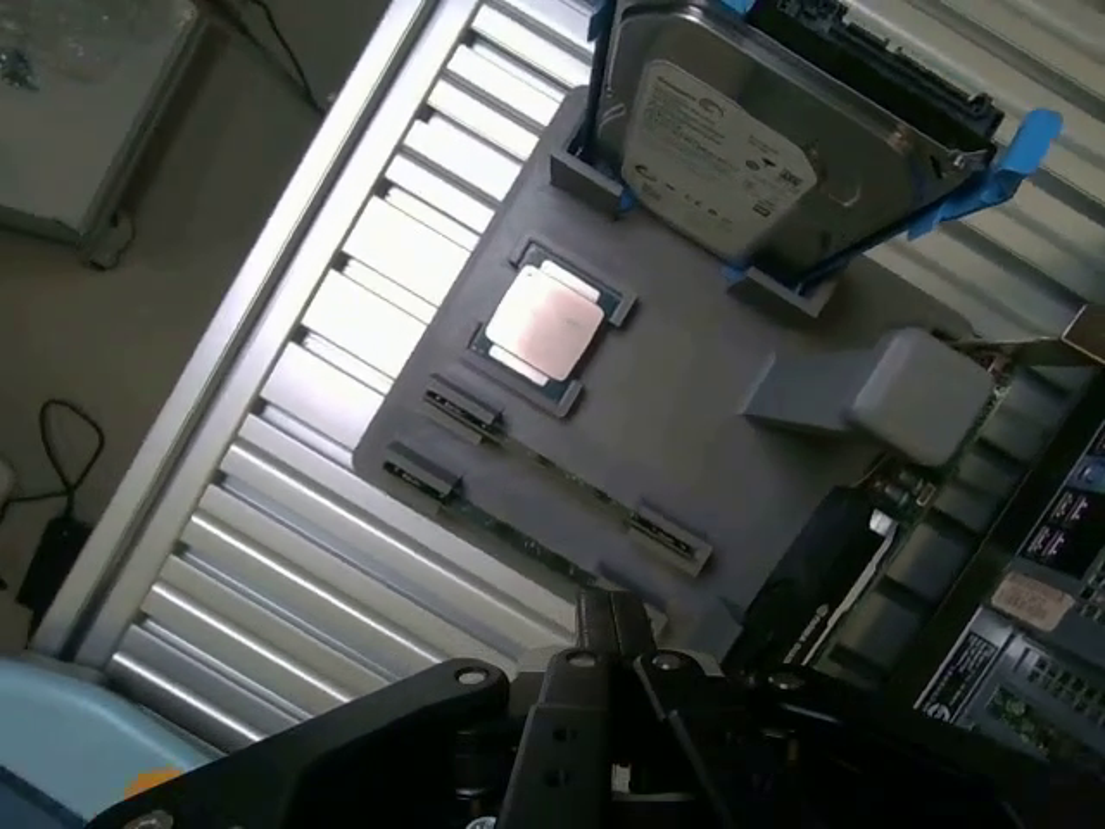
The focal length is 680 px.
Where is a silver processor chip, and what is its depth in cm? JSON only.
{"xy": [546, 320], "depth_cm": 29.8}
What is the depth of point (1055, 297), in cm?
31.3
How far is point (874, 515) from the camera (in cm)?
24.8
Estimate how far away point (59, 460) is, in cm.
120.2
